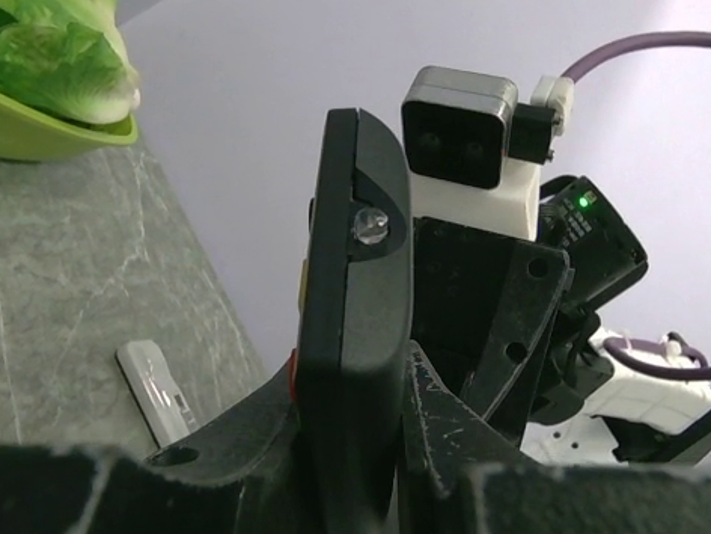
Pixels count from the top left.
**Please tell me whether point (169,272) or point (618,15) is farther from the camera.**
point (618,15)

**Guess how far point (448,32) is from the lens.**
84.6 cm

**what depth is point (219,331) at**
74.4 cm

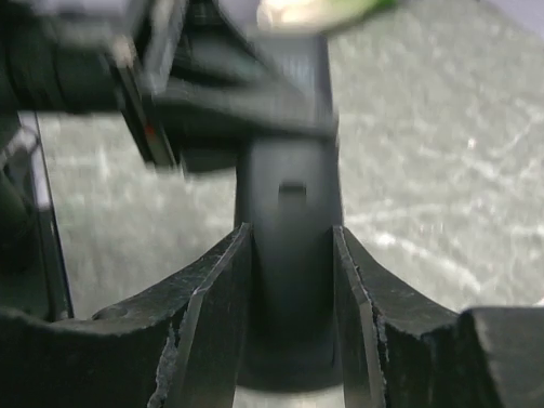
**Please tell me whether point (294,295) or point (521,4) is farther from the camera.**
point (521,4)

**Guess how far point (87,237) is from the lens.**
38.4 cm

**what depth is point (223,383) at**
10.8 cm

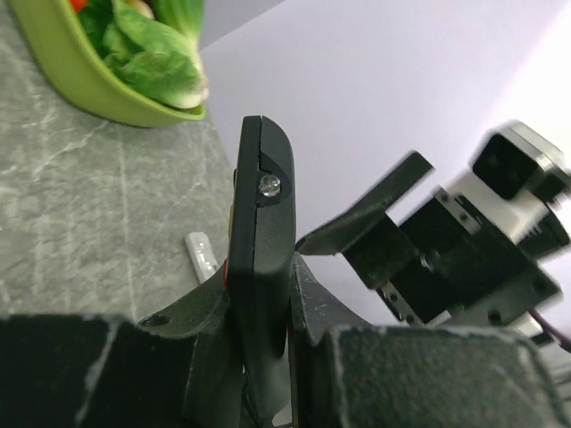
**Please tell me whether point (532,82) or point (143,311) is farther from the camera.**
point (532,82)

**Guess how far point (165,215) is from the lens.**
50.6 cm

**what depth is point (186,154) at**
64.7 cm

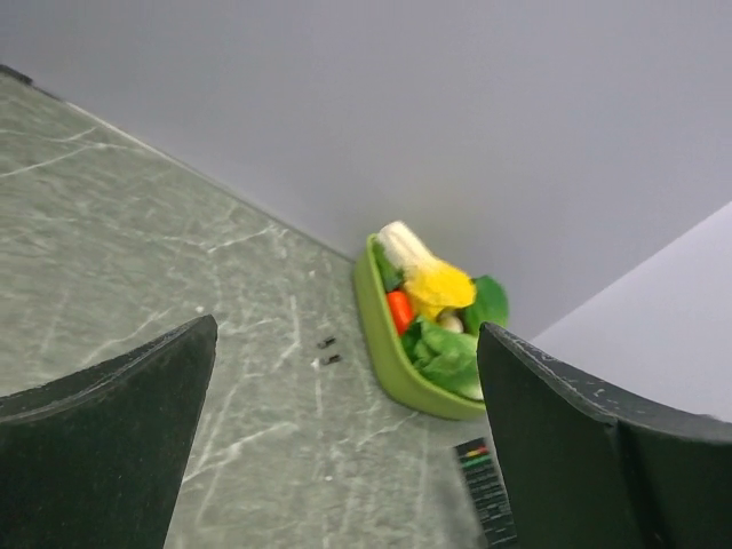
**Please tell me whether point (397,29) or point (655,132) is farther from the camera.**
point (655,132)

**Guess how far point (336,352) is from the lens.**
68.6 cm

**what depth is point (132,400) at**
9.6 cm

